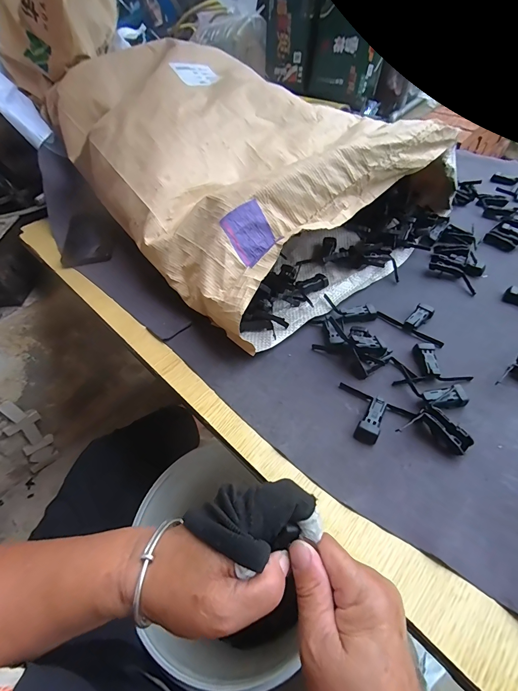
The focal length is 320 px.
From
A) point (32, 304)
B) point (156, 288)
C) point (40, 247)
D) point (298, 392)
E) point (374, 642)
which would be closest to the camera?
point (374, 642)

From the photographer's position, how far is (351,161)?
0.391m

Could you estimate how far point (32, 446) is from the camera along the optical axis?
769 millimetres

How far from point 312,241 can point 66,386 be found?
0.651 metres

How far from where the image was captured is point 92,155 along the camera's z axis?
1.805ft

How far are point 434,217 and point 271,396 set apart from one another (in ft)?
1.218

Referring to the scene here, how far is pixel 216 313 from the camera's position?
0.355m

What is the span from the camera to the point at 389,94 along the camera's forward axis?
1.279 metres

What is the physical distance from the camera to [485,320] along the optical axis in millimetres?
404

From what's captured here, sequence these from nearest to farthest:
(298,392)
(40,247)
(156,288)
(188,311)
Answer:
(298,392) < (188,311) < (156,288) < (40,247)

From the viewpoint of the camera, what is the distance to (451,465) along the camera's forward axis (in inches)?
11.36

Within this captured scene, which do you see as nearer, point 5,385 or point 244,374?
point 244,374

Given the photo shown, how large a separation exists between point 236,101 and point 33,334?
0.578 m

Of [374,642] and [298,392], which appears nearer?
[374,642]

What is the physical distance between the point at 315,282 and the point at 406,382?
7.03 inches

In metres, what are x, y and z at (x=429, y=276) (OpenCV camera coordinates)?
(0.250, -0.102, 0.470)

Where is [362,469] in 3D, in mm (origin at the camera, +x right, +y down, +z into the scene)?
(94, 112, 290)

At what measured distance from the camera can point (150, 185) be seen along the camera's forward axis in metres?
0.448

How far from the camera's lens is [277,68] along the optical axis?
1.224m

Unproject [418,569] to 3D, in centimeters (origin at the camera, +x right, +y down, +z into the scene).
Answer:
(11.9, 16.8, 24.0)

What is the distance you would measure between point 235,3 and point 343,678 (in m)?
2.147

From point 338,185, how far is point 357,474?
33.1cm

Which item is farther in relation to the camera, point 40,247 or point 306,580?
point 40,247
